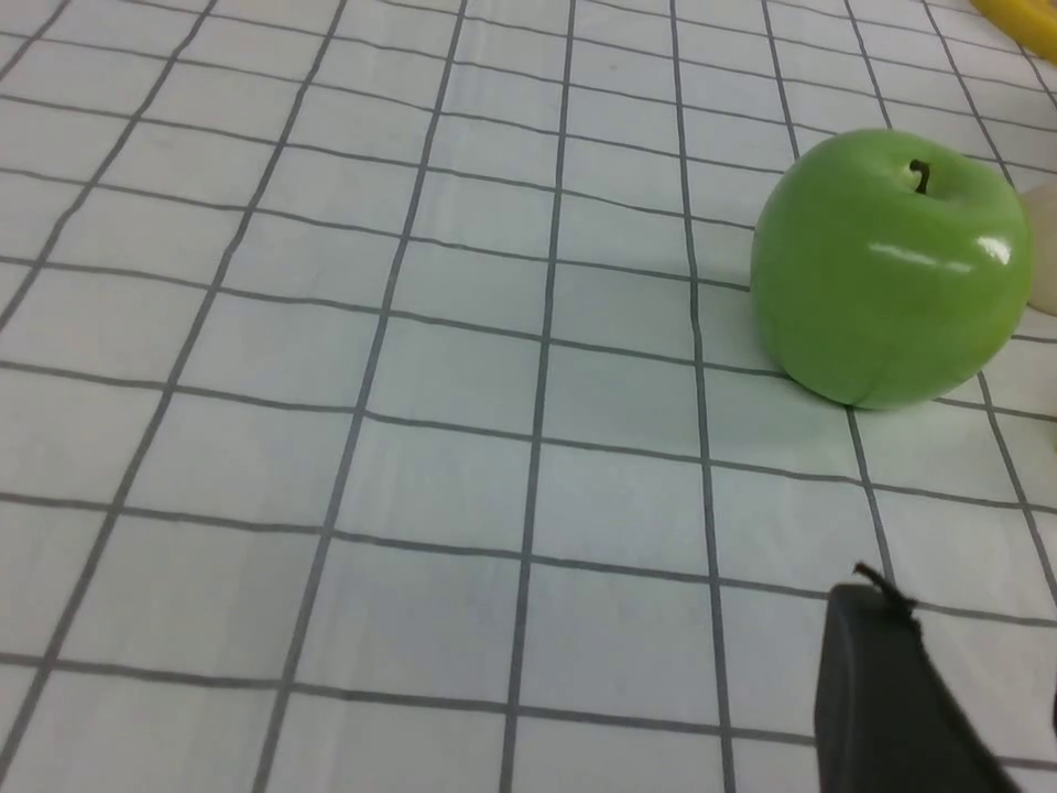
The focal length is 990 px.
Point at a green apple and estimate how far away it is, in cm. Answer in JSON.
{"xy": [892, 240], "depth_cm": 25.6}
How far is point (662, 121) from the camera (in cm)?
39.4
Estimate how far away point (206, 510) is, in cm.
22.8
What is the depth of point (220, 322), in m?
0.27
